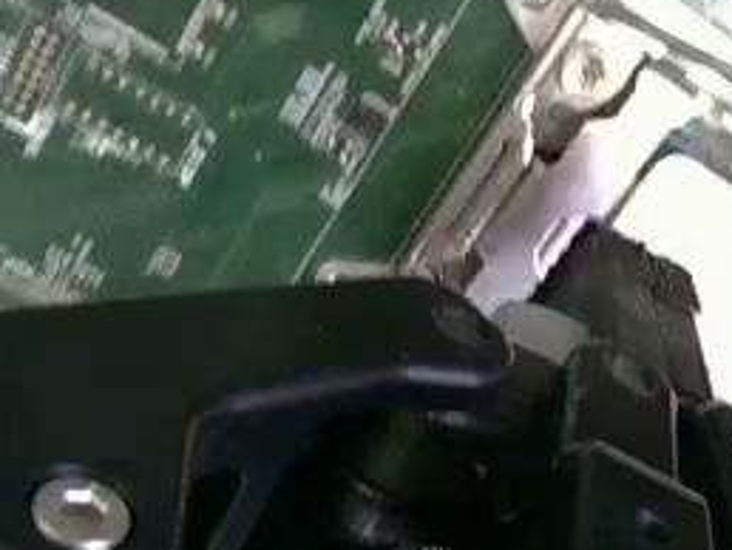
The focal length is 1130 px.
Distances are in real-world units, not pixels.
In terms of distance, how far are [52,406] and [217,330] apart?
0.019 meters

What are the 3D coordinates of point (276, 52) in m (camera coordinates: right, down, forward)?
(-0.013, -0.033, 0.172)

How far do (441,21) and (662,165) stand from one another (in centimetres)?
3.9

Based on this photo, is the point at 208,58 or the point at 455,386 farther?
the point at 208,58

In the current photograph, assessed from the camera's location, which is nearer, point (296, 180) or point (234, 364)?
point (234, 364)

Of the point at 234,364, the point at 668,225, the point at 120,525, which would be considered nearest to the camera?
the point at 120,525

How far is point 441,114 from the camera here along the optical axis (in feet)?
0.569

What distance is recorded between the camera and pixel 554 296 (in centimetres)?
15.5

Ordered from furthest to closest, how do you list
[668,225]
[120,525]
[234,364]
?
[668,225] > [234,364] > [120,525]

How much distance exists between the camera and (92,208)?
185mm

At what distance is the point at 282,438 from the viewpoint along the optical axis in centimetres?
9.8

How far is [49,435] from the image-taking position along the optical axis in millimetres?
81

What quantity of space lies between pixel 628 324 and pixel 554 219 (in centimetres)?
3.6

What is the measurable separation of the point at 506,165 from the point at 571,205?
0.038 ft

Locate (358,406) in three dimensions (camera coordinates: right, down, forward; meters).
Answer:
(0.000, 0.012, 0.103)

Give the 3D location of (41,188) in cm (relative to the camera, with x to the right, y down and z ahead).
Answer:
(-4.9, -1.3, 18.5)

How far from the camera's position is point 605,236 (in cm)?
15.7

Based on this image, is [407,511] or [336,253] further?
[336,253]

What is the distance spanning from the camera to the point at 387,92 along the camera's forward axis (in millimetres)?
173

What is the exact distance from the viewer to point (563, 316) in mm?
139

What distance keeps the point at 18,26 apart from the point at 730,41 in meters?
0.104

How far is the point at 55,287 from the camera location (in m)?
0.192

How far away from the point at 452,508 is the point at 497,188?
0.224 feet
